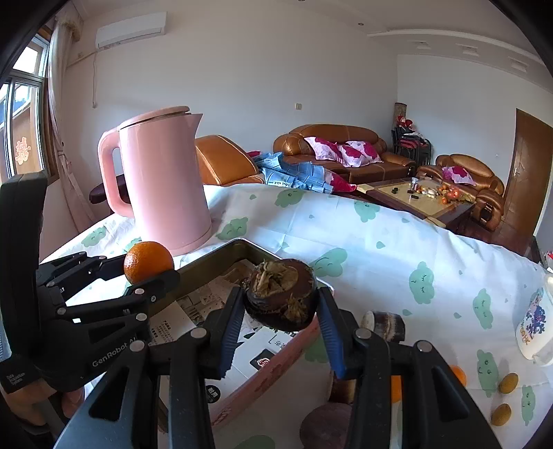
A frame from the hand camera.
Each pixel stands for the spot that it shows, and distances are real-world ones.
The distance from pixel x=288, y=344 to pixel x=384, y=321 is 98 mm.
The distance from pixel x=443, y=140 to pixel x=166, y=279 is 4467 mm.
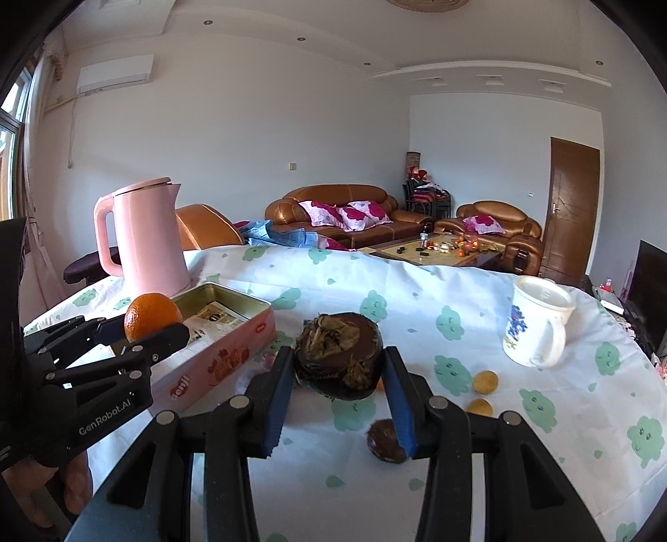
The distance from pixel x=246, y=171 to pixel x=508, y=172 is 3784 mm.
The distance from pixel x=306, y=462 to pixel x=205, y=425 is 142 mm.
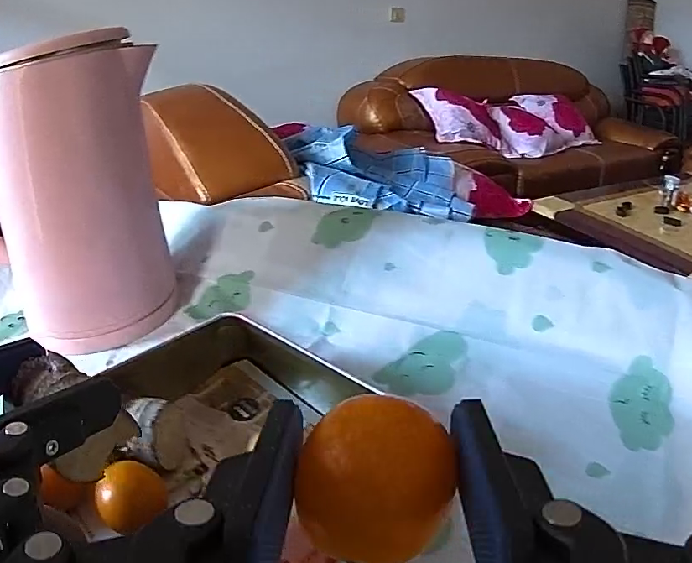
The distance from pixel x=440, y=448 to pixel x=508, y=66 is 3269 mm.
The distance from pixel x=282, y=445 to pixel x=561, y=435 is 227 mm.
